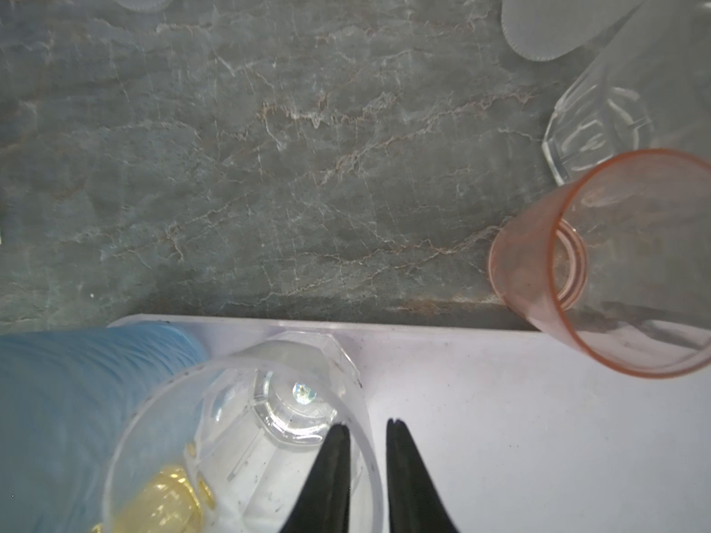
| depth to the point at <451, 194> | 0.180 m |
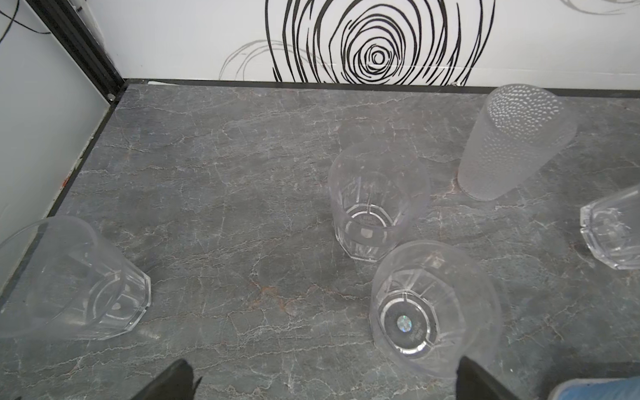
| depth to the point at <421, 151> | 0.359 m |
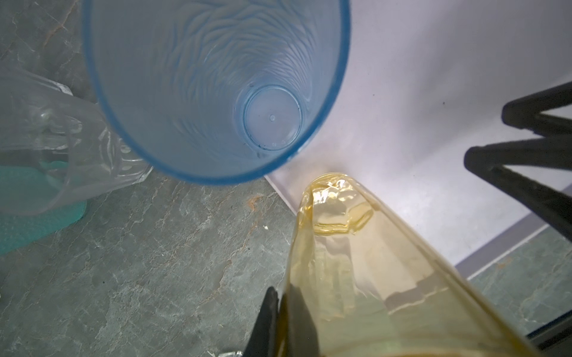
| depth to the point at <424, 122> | 0.186 m |
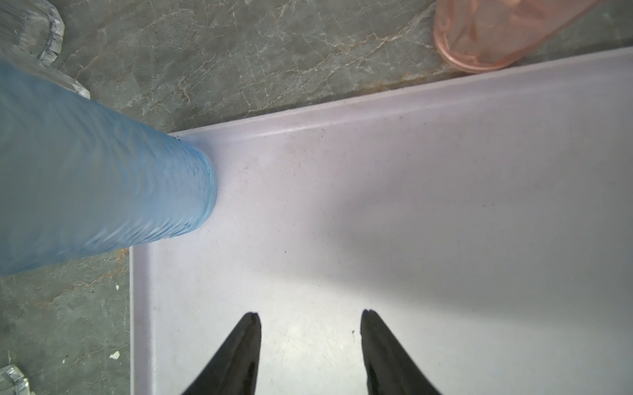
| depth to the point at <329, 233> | 0.146 m |
